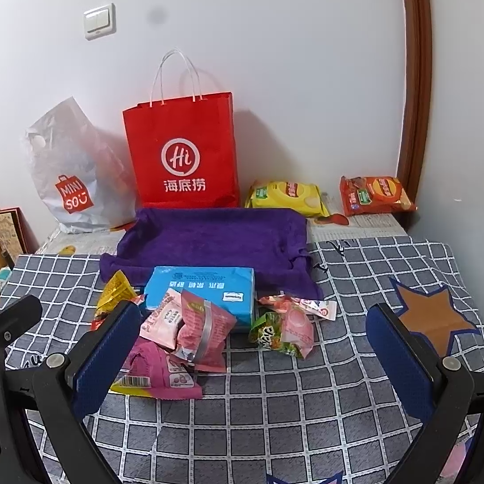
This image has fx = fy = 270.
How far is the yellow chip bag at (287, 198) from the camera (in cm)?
63.9
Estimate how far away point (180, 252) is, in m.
0.521
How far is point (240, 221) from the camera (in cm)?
59.2
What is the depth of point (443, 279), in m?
0.428
